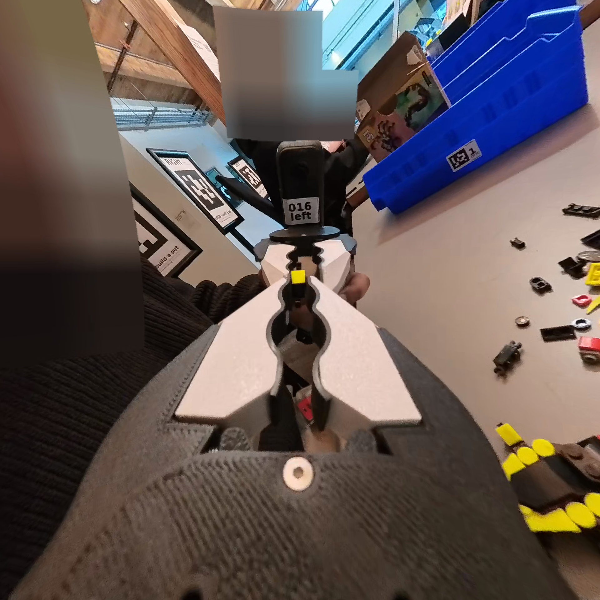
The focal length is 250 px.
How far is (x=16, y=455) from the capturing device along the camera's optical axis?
0.530 ft

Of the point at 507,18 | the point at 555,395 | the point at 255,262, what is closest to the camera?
the point at 555,395

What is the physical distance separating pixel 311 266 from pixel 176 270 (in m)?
0.645

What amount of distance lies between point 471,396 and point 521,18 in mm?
811

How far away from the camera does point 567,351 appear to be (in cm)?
15.9

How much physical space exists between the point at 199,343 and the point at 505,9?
87.2 cm

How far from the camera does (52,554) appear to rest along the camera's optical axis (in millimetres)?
43

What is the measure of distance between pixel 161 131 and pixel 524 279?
5374mm

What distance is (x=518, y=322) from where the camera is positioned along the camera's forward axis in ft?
0.619

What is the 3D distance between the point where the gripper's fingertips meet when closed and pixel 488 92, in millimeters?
400

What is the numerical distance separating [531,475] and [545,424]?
0.137 ft

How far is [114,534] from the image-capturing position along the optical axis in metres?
0.042

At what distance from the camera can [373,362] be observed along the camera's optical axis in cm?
7.9

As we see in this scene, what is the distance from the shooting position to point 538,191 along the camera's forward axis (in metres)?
0.274

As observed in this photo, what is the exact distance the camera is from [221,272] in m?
4.189

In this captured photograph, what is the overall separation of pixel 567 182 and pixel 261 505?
38.0cm

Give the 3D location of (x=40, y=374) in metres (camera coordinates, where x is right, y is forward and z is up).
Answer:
(-0.201, 0.196, -0.058)

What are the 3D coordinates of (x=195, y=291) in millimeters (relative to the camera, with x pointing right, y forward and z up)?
(-170, 409, 14)

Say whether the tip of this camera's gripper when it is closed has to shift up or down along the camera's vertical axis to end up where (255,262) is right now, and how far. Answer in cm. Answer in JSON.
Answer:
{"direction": "up", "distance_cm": 69.9}

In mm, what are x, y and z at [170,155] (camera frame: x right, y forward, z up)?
(-416, 808, 464)

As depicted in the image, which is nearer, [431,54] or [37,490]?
[37,490]

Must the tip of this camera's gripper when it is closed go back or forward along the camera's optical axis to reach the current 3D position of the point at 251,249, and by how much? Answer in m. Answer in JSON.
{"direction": "forward", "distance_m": 0.809}

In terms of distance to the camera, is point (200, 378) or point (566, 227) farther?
point (566, 227)

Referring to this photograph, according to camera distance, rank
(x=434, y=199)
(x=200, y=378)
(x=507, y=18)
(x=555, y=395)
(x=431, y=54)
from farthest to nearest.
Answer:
(x=431, y=54) > (x=507, y=18) > (x=434, y=199) > (x=555, y=395) > (x=200, y=378)

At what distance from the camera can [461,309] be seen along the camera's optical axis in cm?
23.8

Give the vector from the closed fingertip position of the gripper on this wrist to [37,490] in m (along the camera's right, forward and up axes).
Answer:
(-0.165, 0.006, -0.134)

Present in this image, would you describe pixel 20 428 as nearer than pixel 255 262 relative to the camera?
Yes
